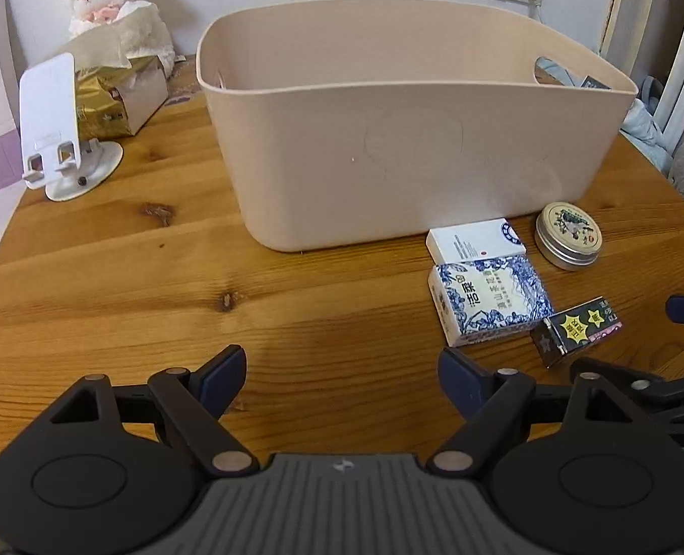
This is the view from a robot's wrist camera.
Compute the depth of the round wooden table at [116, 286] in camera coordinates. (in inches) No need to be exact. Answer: about 9 in
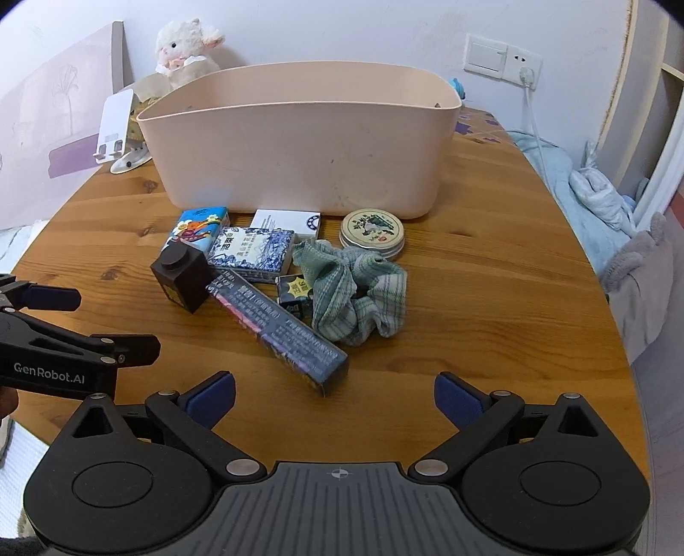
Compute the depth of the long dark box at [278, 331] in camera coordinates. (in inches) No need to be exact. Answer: about 8 in
